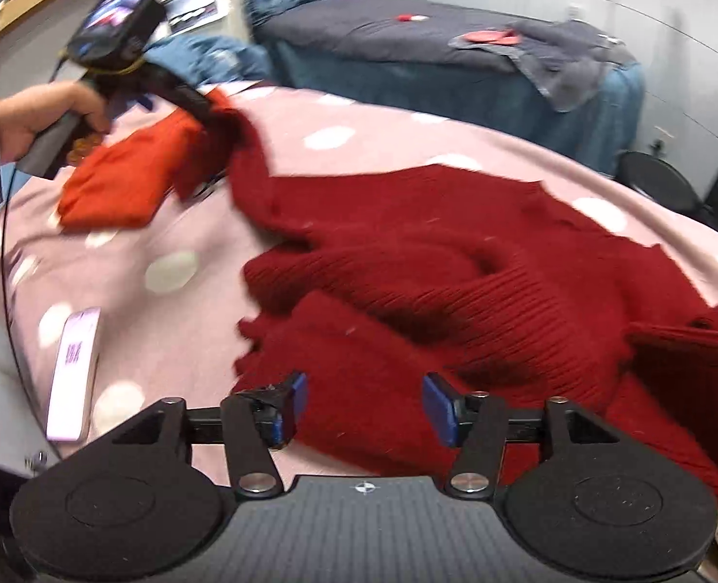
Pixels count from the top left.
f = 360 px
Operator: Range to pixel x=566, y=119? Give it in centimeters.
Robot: ~61.8 centimeters
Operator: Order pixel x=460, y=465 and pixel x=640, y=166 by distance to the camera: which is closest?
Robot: Pixel x=460, y=465
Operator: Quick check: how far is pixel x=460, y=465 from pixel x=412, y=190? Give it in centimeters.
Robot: ~32.8 centimeters
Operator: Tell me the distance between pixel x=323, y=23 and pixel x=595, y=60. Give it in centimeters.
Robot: ~90.6 centimeters
